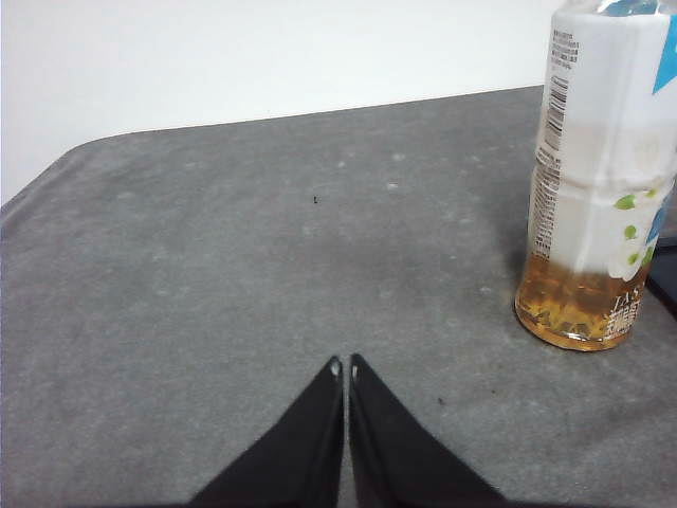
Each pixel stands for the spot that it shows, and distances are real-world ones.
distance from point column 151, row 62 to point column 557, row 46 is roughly 56.7cm
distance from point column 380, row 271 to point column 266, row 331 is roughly 9.5cm
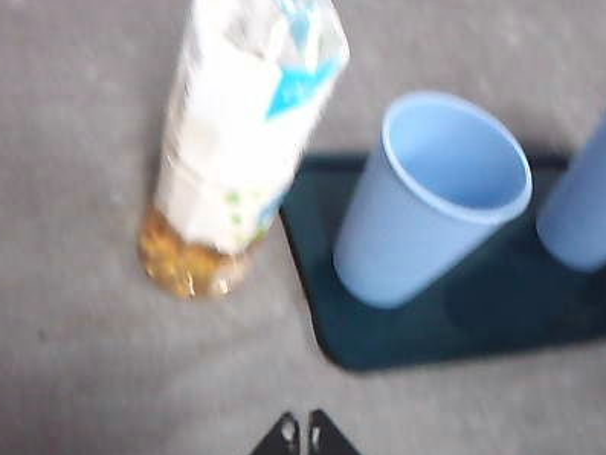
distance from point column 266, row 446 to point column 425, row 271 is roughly 28.2cm
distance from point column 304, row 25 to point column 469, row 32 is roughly 40.5cm
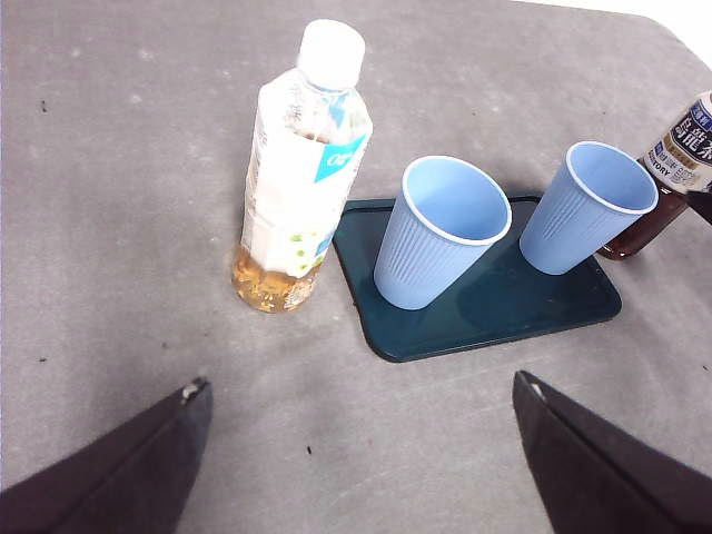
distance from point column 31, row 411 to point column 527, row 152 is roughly 54.5cm
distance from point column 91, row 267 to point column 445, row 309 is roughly 27.4cm
